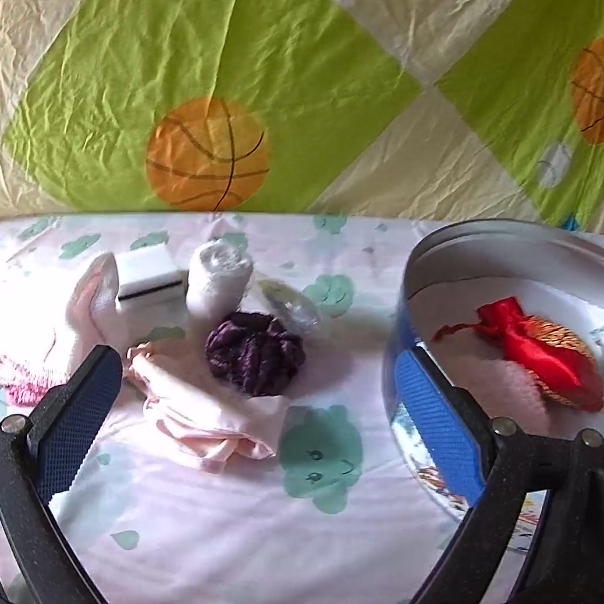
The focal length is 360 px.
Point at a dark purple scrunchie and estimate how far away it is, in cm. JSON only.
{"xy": [256, 352], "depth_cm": 20.3}
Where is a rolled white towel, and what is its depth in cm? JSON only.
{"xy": [219, 282], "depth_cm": 20.8}
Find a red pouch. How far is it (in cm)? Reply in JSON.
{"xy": [530, 349], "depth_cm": 15.5}
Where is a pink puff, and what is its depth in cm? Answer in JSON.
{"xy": [512, 390], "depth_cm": 14.1}
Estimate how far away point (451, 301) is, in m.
0.26
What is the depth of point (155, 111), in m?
0.37
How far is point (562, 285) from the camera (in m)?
0.25
